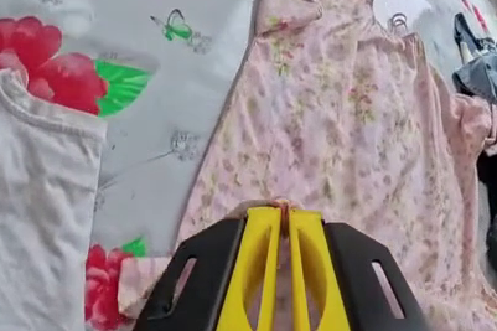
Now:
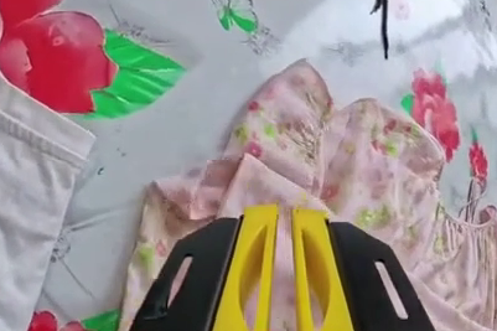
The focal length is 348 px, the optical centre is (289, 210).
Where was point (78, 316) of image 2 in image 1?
[118, 244]
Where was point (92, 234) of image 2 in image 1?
[117, 189]
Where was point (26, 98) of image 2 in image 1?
[61, 108]
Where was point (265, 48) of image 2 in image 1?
[201, 47]
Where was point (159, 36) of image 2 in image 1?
[128, 56]
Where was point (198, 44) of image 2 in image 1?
[155, 55]
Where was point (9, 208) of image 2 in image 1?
[66, 173]
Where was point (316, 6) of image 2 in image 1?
[234, 7]
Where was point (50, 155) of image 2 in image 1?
[84, 137]
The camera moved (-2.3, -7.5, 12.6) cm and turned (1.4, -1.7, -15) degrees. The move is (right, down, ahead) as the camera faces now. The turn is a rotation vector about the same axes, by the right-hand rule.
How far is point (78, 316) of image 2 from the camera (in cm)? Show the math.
In image 1: (118, 244)
Lens distortion: too large to triangulate
Estimated depth ≈ 20.5 cm
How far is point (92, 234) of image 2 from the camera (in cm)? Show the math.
In image 1: (117, 189)
Lens distortion: too large to triangulate
Estimated depth ≈ 21.4 cm
